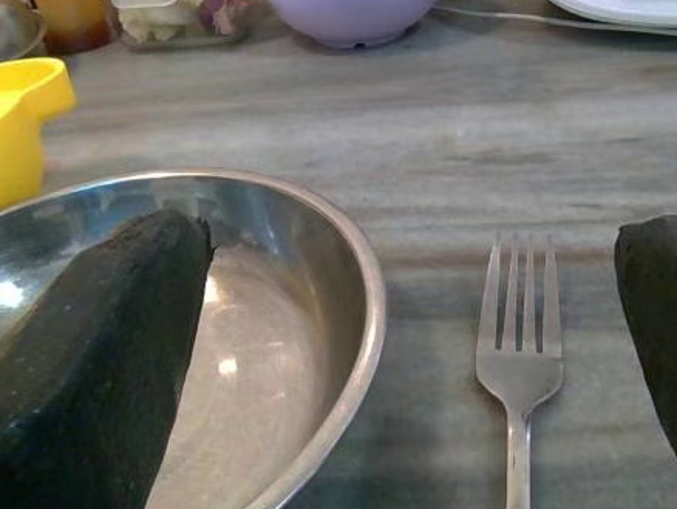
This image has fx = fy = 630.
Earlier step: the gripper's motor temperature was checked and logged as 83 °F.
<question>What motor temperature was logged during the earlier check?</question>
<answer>The logged motor temperature was 83 °F.</answer>
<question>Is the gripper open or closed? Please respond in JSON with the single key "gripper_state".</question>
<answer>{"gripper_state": "open"}</answer>
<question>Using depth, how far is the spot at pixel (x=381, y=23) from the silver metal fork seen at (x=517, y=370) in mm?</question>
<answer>280</answer>
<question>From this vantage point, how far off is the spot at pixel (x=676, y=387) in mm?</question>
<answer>82</answer>
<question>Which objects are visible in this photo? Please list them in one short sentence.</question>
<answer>The visible objects include a metal bowl, a fork, a yellow plastic item, a purple rounded container, a clear container of food, and part of a white item.</answer>
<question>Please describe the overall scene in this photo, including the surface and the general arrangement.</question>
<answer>The photo shows a close view of a grey, streaked surface that resembles stone or wood, set with kitchen items. Some items are near the camera, while others stand along the far edge and are only partly in view.</answer>
